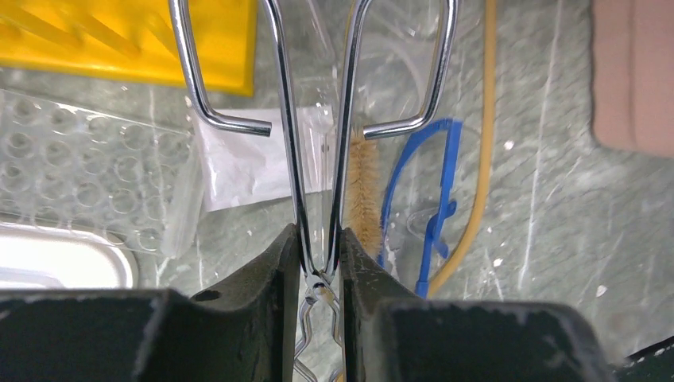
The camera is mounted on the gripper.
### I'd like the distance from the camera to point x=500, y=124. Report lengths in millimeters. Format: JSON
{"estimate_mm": 265}

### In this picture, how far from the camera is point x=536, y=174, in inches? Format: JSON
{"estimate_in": 10.8}

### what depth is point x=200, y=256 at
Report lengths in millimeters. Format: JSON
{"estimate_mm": 241}

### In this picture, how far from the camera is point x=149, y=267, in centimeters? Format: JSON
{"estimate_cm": 23.7}

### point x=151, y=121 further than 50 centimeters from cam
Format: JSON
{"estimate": false}

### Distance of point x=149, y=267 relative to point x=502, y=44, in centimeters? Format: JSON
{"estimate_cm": 30.5}

